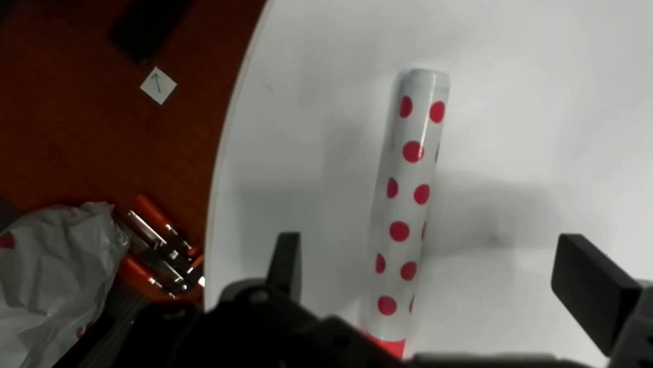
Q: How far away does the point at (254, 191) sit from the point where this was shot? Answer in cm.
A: 18.1 centimetres
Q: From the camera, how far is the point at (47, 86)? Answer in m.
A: 0.871 metres
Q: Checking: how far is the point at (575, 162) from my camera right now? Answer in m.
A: 0.187 metres
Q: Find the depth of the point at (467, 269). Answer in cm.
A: 19.5 centimetres
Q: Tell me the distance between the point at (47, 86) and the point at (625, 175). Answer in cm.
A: 94.2 centimetres
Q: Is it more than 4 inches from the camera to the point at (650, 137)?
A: yes
